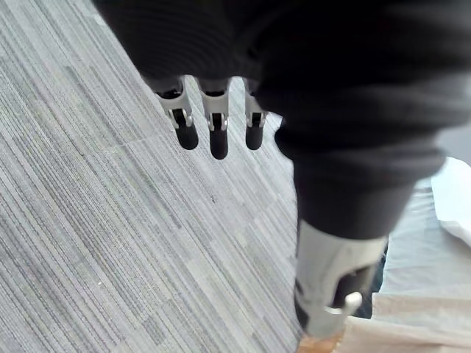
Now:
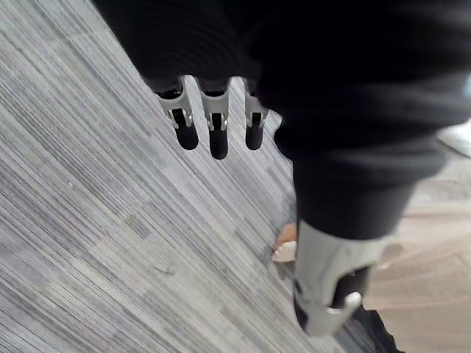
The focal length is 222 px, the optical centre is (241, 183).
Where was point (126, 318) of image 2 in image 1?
out of view
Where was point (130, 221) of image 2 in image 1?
out of view
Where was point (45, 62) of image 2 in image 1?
[58, 211]
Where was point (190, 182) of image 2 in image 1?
[184, 313]
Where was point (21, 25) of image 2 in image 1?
[42, 180]
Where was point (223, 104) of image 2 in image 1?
on the gripper
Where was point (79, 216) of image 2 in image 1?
out of view
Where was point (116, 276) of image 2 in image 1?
out of view
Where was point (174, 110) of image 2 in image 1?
on the gripper
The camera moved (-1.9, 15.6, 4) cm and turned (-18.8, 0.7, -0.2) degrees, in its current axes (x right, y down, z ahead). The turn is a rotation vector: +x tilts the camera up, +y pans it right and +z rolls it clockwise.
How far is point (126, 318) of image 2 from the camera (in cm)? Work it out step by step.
Same point in image 1: out of view, so can't triangulate
Depth ≈ 52.7 cm
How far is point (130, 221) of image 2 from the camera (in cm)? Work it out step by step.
Same point in image 1: out of view, so can't triangulate
Depth ≈ 56.2 cm
